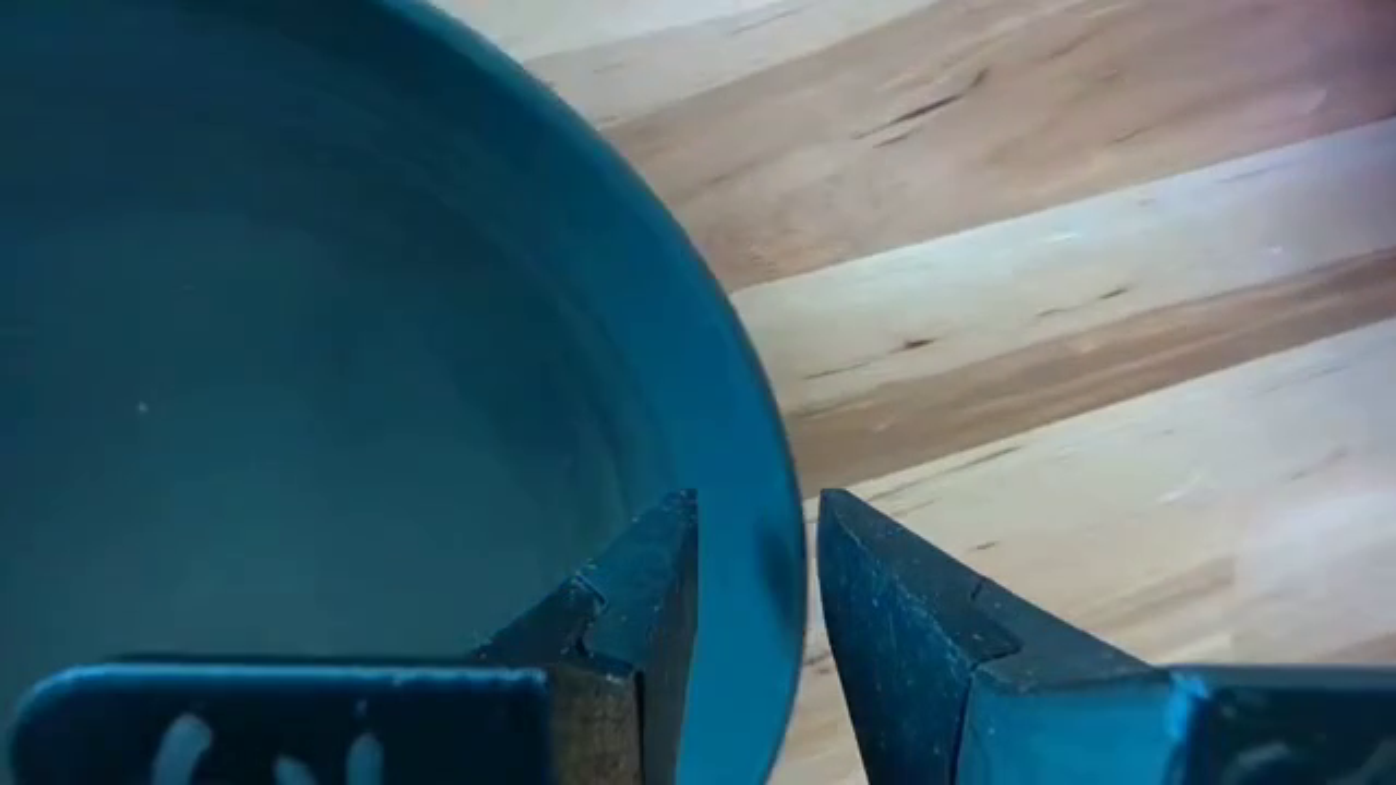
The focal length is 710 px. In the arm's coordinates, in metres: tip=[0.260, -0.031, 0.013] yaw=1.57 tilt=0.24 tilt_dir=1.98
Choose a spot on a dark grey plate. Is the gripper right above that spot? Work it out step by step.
Dark grey plate: at (376, 352)
Spot straight below the gripper: (740, 484)
Gap right in the image ≈ -0.060 m
Gap up in the image ≈ 0.024 m
Image right, in the arm's axes = (cos(yaw), sin(yaw)) = (cos(1.57), sin(1.57)) = (0.001, 1.000)
Image up, in the arm's axes = (-sin(yaw), cos(yaw)) = (-1.000, 0.001)
Move = gap right · image right + gap up · image up = -0.060 · (0.001, 1.000) + 0.024 · (-1.000, 0.001) = (-0.024, -0.060) m
Target = tip + move = (0.260, -0.031) + (-0.024, -0.060) = (0.236, -0.091) m
Distance to move = √((-0.024)² + (-0.060)²) = 0.065 m
Lined up (within 0.02 m)? 0.065 ≥ 0.02, so no
